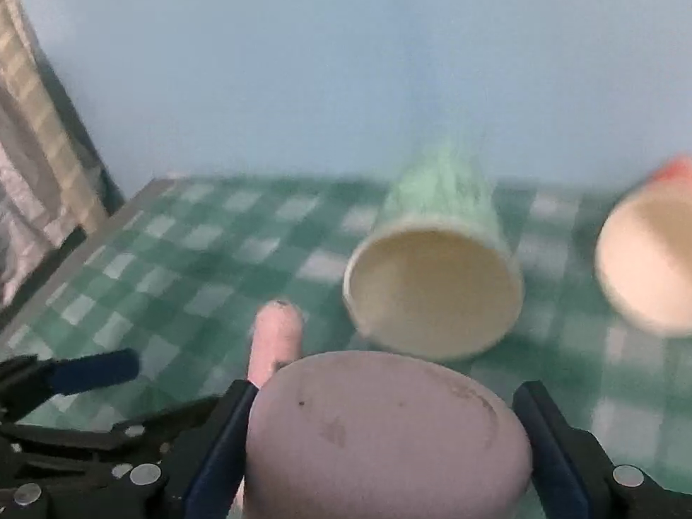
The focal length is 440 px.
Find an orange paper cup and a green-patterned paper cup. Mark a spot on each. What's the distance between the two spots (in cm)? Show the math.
Orange paper cup: at (673, 248), depth: about 24.5 cm
Green-patterned paper cup: at (433, 286), depth: about 24.9 cm
Difference across the image: about 16.4 cm
Depth difference = 24.9 - 24.5 = 0.4 cm
Total distance = sqrt(difference across the image^2 + depth difference^2) = sqrt(16.4^2 + 0.4^2) = 16.4 cm
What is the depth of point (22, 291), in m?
0.447
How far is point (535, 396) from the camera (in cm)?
10.4
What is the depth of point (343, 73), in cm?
31.9
